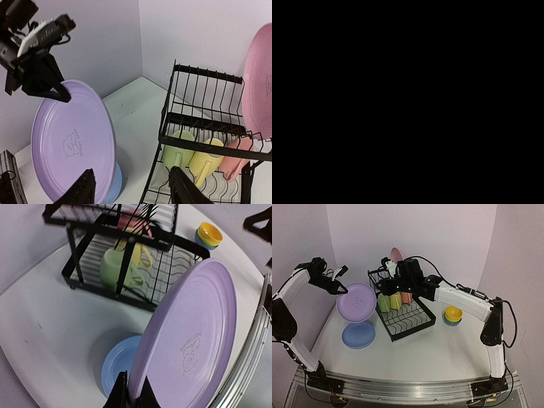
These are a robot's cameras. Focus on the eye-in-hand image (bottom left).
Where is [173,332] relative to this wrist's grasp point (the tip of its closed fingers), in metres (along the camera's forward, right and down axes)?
(0.019, 0.034, -0.030)

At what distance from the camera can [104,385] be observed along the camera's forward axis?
11.64 inches

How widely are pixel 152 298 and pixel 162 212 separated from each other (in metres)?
0.468

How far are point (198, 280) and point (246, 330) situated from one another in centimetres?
53.1

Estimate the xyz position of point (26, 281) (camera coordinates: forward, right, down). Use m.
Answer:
(0.375, -0.337, -0.071)

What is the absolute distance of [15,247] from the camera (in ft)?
1.001

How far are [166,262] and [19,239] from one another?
1.535 ft

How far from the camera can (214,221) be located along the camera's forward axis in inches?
26.68

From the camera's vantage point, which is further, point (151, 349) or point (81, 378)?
point (81, 378)

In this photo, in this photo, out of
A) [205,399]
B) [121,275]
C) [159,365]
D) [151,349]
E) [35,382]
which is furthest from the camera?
[35,382]

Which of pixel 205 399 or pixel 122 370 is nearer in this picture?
pixel 205 399

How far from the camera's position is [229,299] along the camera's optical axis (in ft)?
0.504

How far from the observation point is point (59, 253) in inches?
16.79

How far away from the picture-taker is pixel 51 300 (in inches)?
14.59

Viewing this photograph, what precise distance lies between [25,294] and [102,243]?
0.993ft

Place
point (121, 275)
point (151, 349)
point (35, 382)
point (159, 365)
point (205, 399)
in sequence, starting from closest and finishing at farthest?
1. point (151, 349)
2. point (159, 365)
3. point (205, 399)
4. point (121, 275)
5. point (35, 382)

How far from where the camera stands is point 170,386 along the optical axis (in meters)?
0.124

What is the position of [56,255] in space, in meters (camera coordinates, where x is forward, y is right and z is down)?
(0.422, -0.253, -0.162)

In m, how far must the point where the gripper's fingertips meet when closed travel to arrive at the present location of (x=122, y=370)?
0.260

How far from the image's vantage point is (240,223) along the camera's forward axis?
0.554m

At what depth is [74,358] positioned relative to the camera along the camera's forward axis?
12.99 inches

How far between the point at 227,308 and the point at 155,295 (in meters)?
0.256

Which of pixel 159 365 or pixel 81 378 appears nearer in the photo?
pixel 159 365

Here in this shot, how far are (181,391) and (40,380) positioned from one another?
35.0 cm

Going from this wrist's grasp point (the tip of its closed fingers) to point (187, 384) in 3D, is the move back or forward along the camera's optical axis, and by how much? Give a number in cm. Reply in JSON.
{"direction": "forward", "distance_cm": 5.2}

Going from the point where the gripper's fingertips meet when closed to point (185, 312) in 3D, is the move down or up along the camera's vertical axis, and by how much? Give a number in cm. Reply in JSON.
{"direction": "up", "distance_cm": 4.5}

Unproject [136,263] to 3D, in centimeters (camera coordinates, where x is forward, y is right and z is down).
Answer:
(39.3, 1.3, -11.2)
